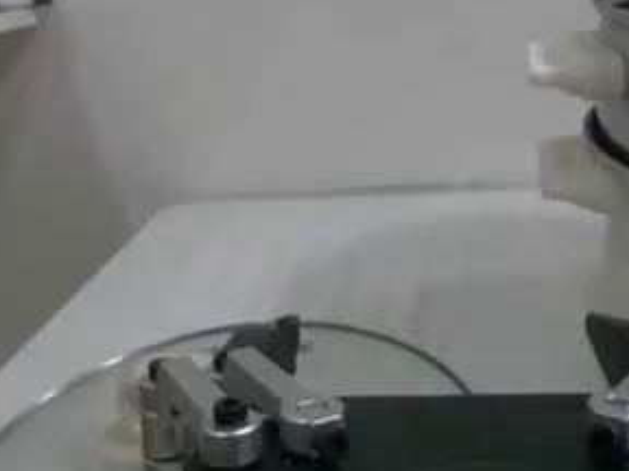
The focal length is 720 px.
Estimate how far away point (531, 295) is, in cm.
52.6
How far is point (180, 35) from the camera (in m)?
0.706
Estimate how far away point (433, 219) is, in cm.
66.7
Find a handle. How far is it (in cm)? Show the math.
Location: (573, 62)
Edge pixels: (529, 66), (623, 66)
Span in the image = 623 - 529 = 94 px
True span ~ 4.5 cm
Depth = focal length * true span / span in the image = 720 * 4.5 / 94 = 34.5 cm
